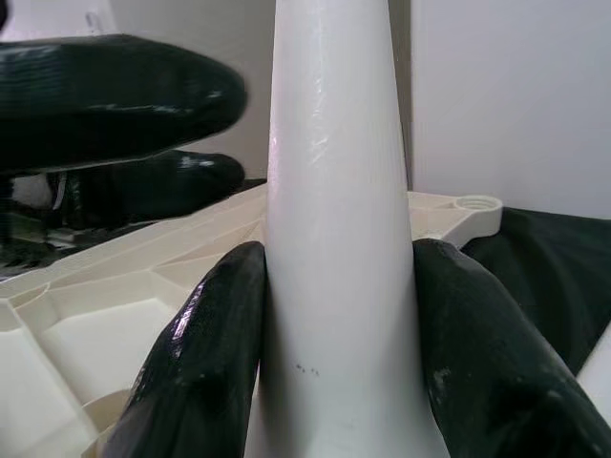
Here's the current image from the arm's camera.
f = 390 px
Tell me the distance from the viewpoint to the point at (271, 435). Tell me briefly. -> 0.08 m or so.
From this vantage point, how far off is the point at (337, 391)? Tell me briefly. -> 0.07 m.
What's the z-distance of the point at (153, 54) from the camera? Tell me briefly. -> I'd say 0.07 m.
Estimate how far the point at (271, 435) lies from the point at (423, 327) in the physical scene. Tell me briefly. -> Best guess: 0.04 m.
